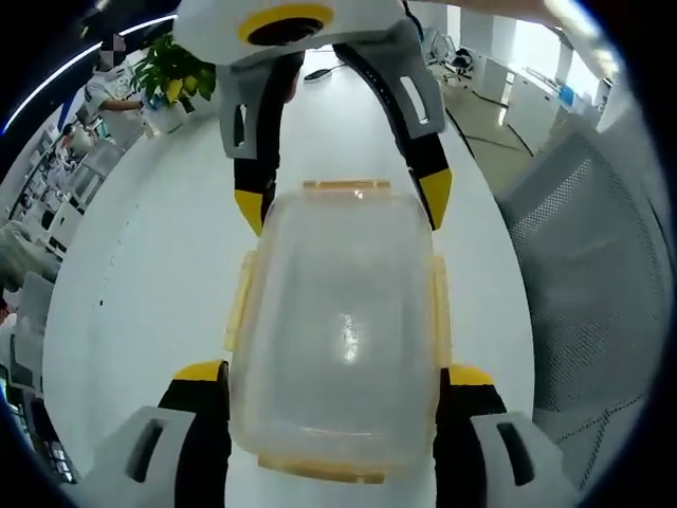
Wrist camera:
Q: Tell me the distance from the viewpoint to pixel <195, 340>. I need it in inches. Tell me briefly.
A: 7.0 inches or so.
Q: Say which is nearer to the lens: the white table near <148, 286> or pixel <226, 104>. Tell me briefly.
A: Pixel <226, 104> is closer.
Q: Which of pixel <161, 229> and pixel <342, 126> is the camera farther from? Tell me briefly.
A: That's pixel <342, 126>.
Q: Depth estimate for pixel <249, 203>, please. I need it in inches. Tell me briefly.
A: It's about 5.2 inches away.
Q: What's the depth of pixel <176, 310> in this frame? I need it in inches. Tell me briefly.
A: About 7.7 inches from the camera.
Q: For the log: distance between the white table near <148, 286> and pixel <454, 216>? I need it in inches. Tell me briefly.
A: That's roughly 15.1 inches.
Q: How far are pixel <226, 104> and pixel <161, 229> from each other? I need it in inches. Tell me briefly.
A: I get 10.7 inches.
Q: Less than 6 inches from the camera: is that where pixel <454, 216> is?
A: no
